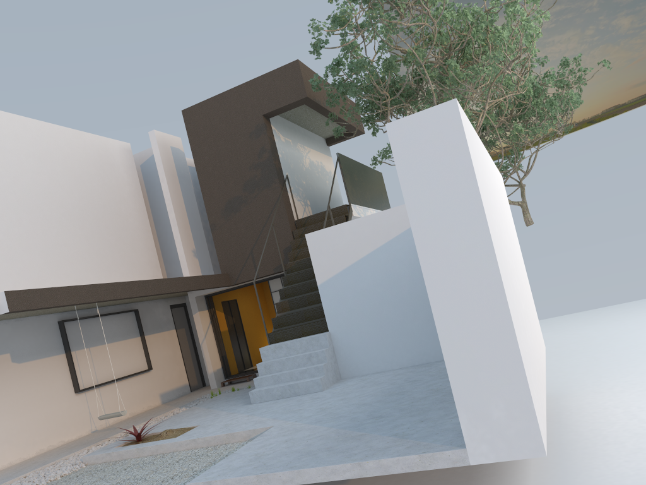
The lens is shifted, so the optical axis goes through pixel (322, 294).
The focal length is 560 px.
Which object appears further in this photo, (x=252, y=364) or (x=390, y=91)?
(x=252, y=364)

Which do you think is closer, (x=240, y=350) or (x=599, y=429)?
(x=599, y=429)

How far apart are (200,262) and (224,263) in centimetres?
142

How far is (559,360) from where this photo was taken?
9.56m

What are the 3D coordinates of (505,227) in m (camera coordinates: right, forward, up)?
(1.72, 5.26, 0.64)

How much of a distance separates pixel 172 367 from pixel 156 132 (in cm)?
515

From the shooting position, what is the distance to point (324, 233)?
828 cm

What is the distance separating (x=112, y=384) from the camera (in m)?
10.5

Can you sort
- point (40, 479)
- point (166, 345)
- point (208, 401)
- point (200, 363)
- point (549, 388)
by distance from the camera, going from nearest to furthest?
point (40, 479) → point (549, 388) → point (208, 401) → point (166, 345) → point (200, 363)

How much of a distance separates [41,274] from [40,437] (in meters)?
2.75

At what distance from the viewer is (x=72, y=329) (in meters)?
9.92

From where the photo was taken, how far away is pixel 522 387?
3.57 metres

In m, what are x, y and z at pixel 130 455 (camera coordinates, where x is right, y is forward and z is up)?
(-2.38, 6.89, -1.98)

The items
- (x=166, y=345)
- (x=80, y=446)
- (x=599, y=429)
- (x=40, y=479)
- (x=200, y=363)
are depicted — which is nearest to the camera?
(x=599, y=429)

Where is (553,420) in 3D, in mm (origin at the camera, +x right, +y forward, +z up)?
(2621, 6332, -1427)

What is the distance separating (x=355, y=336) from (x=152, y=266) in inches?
238

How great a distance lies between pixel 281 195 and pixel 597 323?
7.67m

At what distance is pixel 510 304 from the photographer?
3.67m

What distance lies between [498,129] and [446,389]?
10.3 metres

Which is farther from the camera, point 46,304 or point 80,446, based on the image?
point 80,446

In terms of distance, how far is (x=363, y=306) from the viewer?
8.14 m

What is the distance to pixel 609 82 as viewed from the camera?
706 inches

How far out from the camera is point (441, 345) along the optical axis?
147 inches
